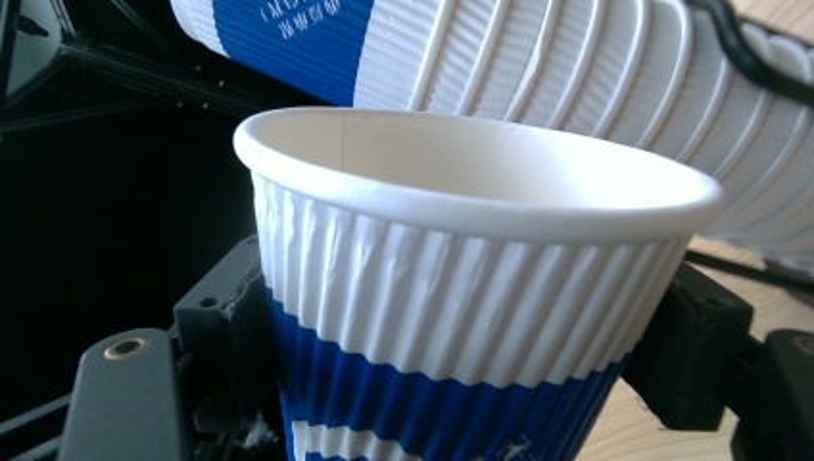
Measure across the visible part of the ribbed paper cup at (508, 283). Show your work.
Actual size ~ 5.9 cm
Edges: (267, 283), (667, 283)
Apparent size = 667 - 267 = 400 px
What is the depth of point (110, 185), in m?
1.380
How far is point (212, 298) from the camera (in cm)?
6.8
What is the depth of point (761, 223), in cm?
15.6
